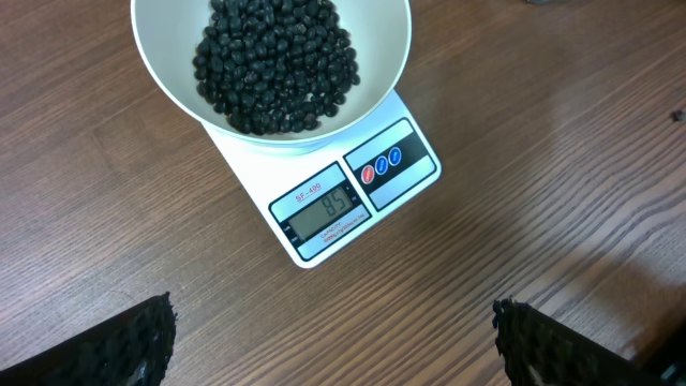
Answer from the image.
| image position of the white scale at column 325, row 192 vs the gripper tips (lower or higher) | Higher. |
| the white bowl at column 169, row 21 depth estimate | 230 millimeters. |
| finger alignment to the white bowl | Left 116 millimeters and up 74 millimeters. |
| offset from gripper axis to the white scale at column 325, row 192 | Left 15 millimeters and down 52 millimeters. |
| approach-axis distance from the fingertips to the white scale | 184 millimeters. |
